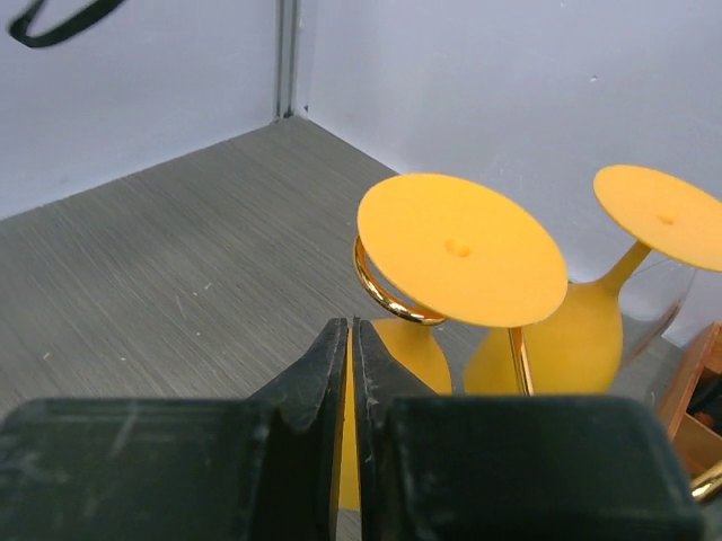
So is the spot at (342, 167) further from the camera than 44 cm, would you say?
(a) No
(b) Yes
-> b
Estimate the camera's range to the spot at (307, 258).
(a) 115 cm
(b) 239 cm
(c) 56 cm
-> c
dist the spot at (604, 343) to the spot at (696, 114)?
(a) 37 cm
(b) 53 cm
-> a
